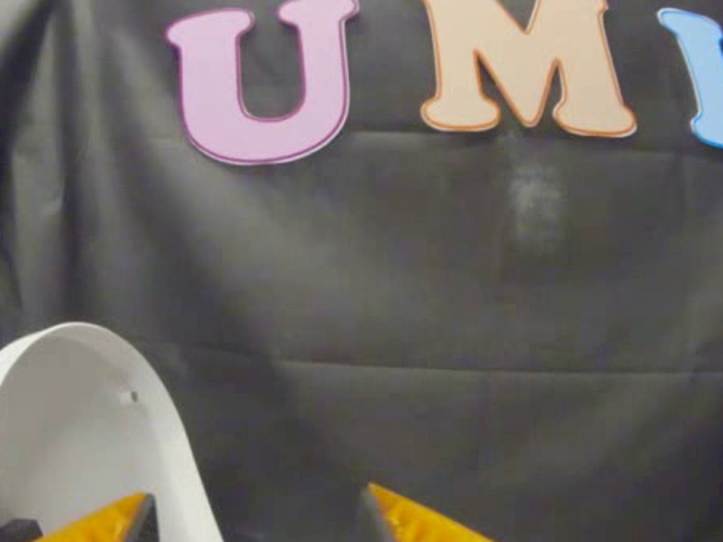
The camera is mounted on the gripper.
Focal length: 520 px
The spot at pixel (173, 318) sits 29.7 inches from the camera.
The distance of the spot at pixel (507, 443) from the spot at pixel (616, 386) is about 7.5 inches.
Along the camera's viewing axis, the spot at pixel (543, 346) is 28.3 inches out.
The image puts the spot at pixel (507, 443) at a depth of 28.3 inches.
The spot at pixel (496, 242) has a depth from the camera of 28.6 inches.
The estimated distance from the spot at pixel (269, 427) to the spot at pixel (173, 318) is 9.5 inches.
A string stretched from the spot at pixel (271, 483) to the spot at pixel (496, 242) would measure 21.1 inches.
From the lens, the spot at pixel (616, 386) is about 27.8 inches away.
